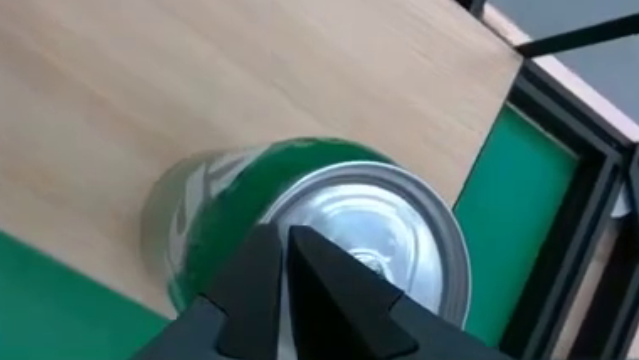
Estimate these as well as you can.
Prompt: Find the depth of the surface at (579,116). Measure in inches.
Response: The surface at (579,116) sits about 14.0 inches away.

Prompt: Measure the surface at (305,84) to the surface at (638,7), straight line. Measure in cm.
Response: roughly 168.6 centimetres

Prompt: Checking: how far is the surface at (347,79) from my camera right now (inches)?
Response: Around 9.9 inches.

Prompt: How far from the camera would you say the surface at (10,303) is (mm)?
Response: Its depth is about 234 millimetres.

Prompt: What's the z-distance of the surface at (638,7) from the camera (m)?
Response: The depth is 1.619 metres.

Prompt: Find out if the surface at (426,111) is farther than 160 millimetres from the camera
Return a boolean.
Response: true

